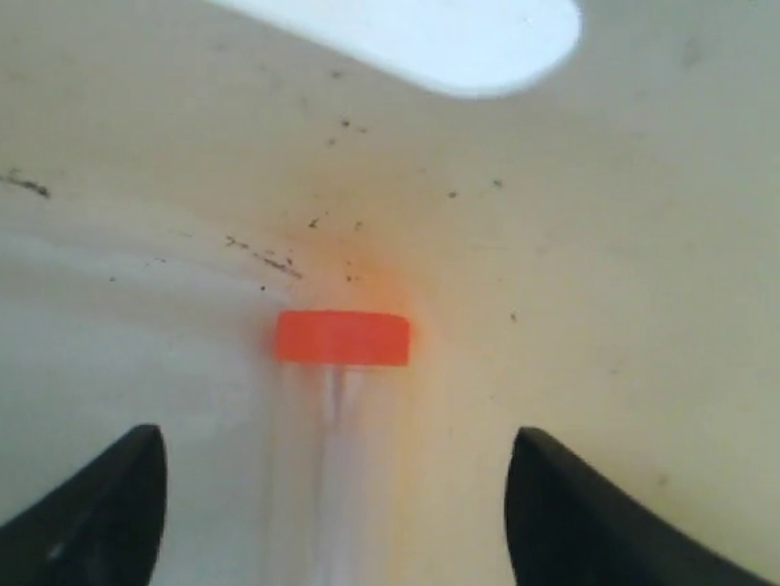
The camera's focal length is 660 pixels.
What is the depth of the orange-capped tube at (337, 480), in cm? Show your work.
Real size ≈ 3.1 cm
Edge pixels: (272, 478), (387, 483)
Apparent size = √((387 − 272)² + (483 − 478)²) = 115 px
Depth = focal length × real size ÷ apparent size = 660 × 3.1 ÷ 115 = 17.8 cm
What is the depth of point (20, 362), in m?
0.145
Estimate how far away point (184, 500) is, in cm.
15.6
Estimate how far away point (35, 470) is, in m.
0.144
